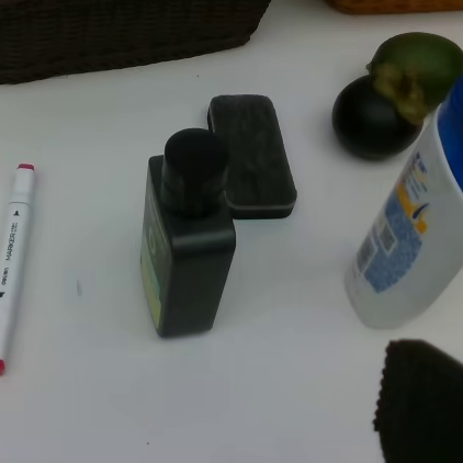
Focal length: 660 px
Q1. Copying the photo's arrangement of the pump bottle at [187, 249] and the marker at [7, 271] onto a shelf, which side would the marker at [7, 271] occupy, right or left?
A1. left

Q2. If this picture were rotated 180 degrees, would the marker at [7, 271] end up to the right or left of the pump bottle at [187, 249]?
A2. right

